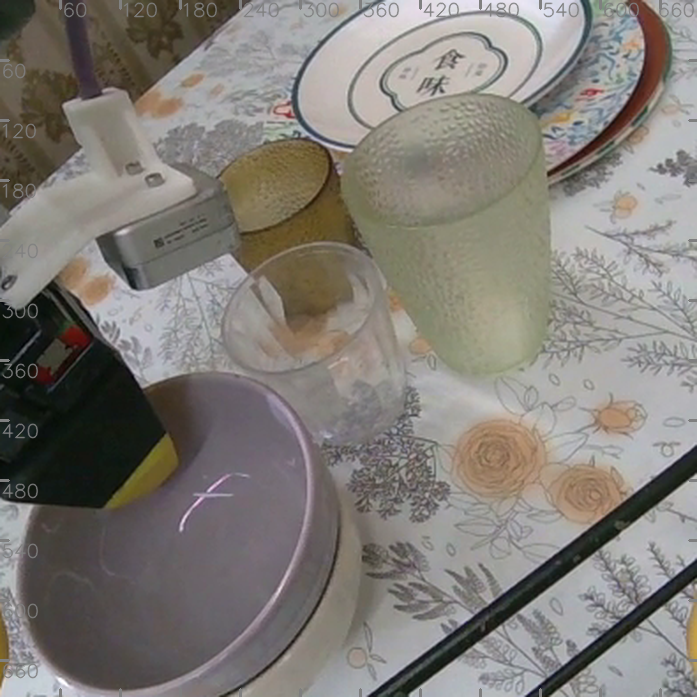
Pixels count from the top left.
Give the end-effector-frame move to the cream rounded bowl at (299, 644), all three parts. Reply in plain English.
The cream rounded bowl at (299, 644) is 1 centimetre left, 11 centimetres down and 9 centimetres forward.
